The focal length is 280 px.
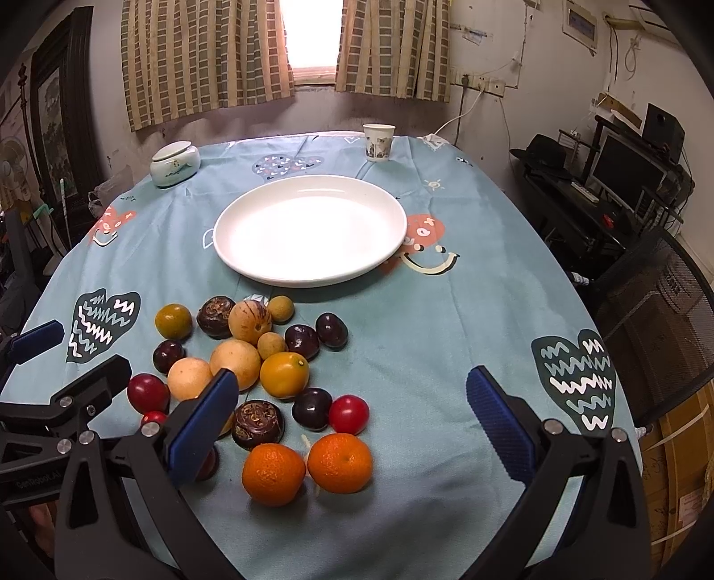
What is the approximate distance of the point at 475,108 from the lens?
97.6cm

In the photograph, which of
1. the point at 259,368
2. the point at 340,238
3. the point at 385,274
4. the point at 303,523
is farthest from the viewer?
the point at 340,238

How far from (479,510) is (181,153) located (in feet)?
2.568

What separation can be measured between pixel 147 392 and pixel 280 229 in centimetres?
27.2

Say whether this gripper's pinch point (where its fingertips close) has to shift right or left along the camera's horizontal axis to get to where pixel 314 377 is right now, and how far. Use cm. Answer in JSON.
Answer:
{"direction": "left", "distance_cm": 3.5}

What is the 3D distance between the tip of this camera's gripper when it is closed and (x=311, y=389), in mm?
87

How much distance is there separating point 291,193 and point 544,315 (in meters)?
0.408

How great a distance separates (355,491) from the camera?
149 millimetres

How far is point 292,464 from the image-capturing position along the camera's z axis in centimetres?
14.7

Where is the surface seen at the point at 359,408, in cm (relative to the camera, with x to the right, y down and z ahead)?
(0.5, 8.5, 18.7)

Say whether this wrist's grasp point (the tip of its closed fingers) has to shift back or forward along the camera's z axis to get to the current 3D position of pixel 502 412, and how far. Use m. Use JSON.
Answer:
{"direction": "back", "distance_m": 0.054}

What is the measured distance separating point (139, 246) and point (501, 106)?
1466mm

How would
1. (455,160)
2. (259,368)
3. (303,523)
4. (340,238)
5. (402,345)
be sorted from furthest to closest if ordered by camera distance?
(455,160)
(340,238)
(402,345)
(259,368)
(303,523)

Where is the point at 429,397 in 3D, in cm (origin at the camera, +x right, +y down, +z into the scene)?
(6.4, 8.9, 21.2)

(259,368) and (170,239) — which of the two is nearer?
(259,368)

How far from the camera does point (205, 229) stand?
1.255 feet

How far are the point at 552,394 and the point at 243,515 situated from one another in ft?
0.937

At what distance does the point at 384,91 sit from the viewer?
0.848 m

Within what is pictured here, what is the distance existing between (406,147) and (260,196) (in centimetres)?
43.8

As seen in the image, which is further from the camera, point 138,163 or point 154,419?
point 138,163

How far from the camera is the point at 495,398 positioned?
8.1 cm

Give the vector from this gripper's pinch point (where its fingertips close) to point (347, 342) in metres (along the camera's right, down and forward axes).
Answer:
(-0.007, 0.011, 0.126)

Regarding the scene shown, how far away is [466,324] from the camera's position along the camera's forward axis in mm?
266

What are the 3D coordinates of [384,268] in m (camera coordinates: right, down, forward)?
(0.038, -0.028, 0.328)

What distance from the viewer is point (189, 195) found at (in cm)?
47.1

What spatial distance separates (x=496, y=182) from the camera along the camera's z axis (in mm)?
1236

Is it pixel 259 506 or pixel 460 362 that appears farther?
pixel 460 362
